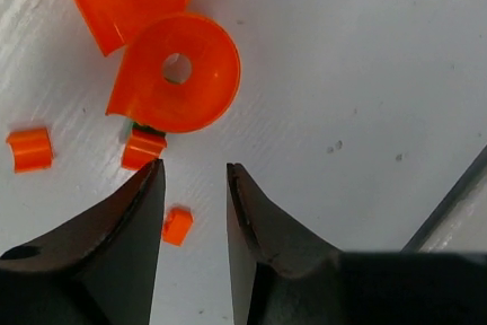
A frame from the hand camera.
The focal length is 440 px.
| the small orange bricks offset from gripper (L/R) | left: 2.4 cm |
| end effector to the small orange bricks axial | 3.1 cm |
